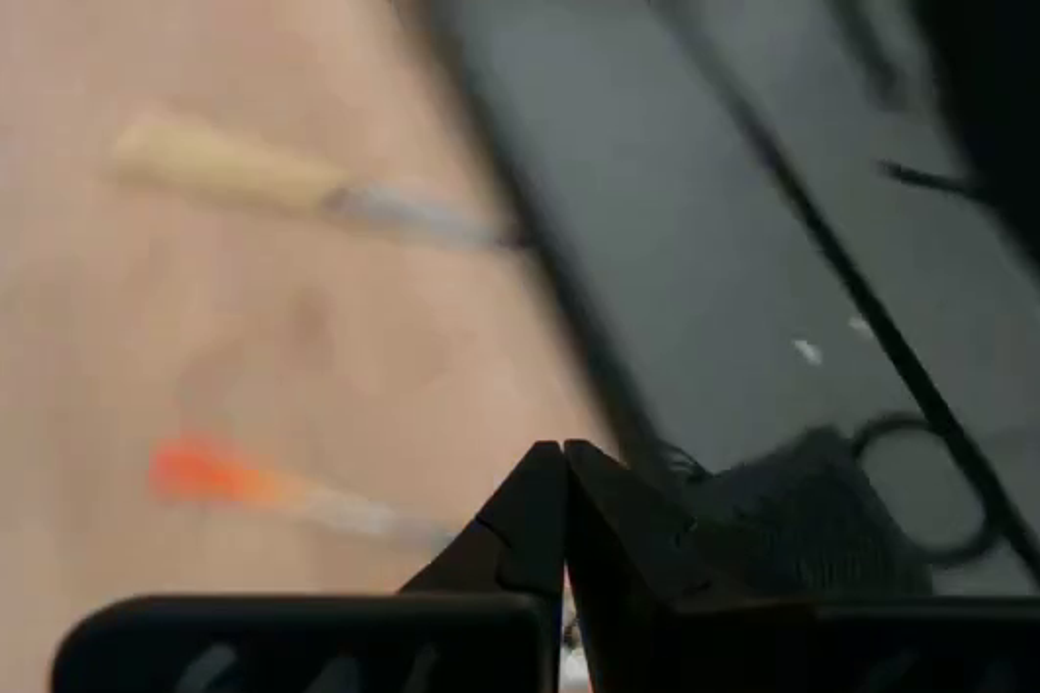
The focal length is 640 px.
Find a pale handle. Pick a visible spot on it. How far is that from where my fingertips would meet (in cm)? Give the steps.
Where the fingertips would meet: at (558, 465), depth ~ 10.9 cm
Pale handle: at (173, 149), depth ~ 34.7 cm
Forward = object depth - fingertip depth = 34.7 - 10.9 = 23.8 cm
Right of the fingertips ~ -18.9 cm
Down from the fingertips ~ -13.3 cm
Straight-line distance = sqrt(forward**2 + right**2 + down**2) = sqrt(23.8**2 + (-18.9)**2 + (-13.3)**2) = 33.2 cm
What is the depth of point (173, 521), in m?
0.280
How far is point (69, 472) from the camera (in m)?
0.278
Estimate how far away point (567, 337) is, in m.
0.353
